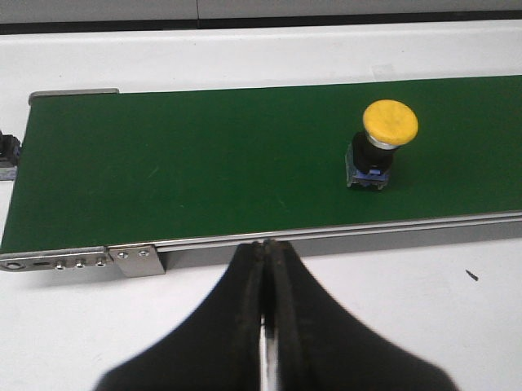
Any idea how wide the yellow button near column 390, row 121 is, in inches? ~1.5 in.
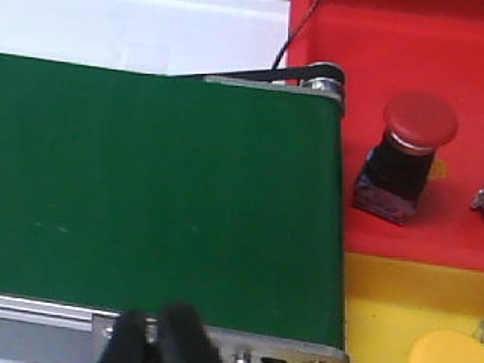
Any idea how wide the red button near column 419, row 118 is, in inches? ~1.5 in.
